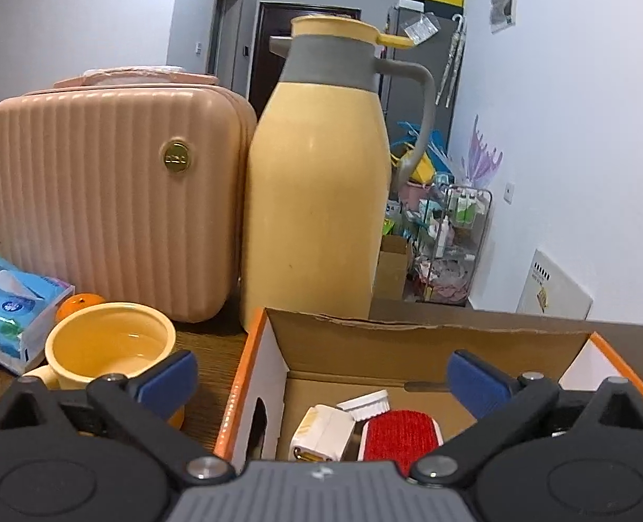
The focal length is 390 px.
**Question:** What's the depth to the surface at [475, 161]?
**Answer:** 2.15 metres

**Question:** the camera and the surface at [523, 270] less than 2 metres apart? Yes or no?
**Answer:** Yes

**Question:** What depth does the camera see the surface at [478, 91] at?
**Answer:** 2.16 metres

**Question:** The surface at [360, 361] — depth?
**Answer:** 0.34 metres

**Question:** Is the surface at [511, 387] set back farther from the camera than the surface at [19, 370]? Yes or no?
**Answer:** No

**Question:** How far does the camera sit from the surface at [488, 198]?
**Answer:** 1.84 metres

**Question:** Q: distance between the surface at [360, 361] and the surface at [19, 370]?
**Answer:** 0.31 metres

